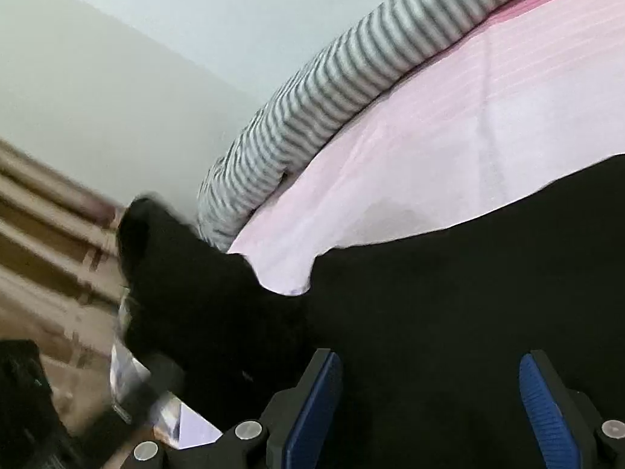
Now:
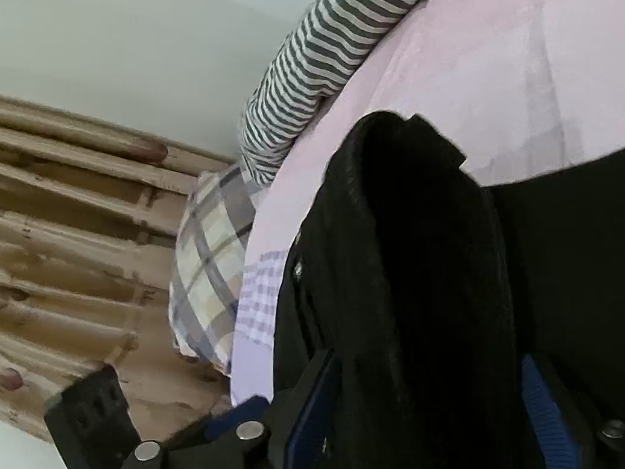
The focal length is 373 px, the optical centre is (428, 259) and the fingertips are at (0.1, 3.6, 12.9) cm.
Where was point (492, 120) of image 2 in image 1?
[452, 186]
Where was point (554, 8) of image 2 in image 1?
[498, 104]
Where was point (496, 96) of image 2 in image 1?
[454, 168]
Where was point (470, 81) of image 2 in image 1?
[432, 159]
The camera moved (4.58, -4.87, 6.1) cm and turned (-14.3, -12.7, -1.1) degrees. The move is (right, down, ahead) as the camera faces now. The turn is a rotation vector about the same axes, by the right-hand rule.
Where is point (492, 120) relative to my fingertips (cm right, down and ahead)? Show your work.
In image 1: (452, 186)
Lens distortion: small
With the camera's turn undone = (452, 186) rotated by (14.3, 12.7, 1.1) degrees = (547, 77)
Shift in x = 547 - 492 = 55 px
Pixels from centre = 547 - 428 = 119 px
Depth = (focal length × move right - pixels from centre × move ahead) / shift = (373 × 4.58 - 119 × 6.1) / 55 = (1708.34 - 725.9) / 55 = 982.44 / 55 = 17.9 cm
Right of the camera ≈ 3.3 cm
Down from the camera ≈ -7.1 cm
Offset = (right, down, depth) - fingertips = (3.3, -7.1, 17.9) - (0.1, 3.6, 12.9) = (3.2, -10.7, 5.0) cm
Between the fingers? no
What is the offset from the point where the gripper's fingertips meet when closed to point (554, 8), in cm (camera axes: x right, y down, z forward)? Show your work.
In image 1: (498, 104)
Lens distortion: too large to triangulate
Depth by eye ≈ 16.2 cm
Right of the camera ≈ 6.9 cm
Down from the camera ≈ -13.8 cm
Offset = (right, down, depth) - fingertips = (6.9, -13.8, 16.2) - (0.1, 3.6, 12.9) = (6.8, -17.4, 3.3) cm
Between the fingers? no
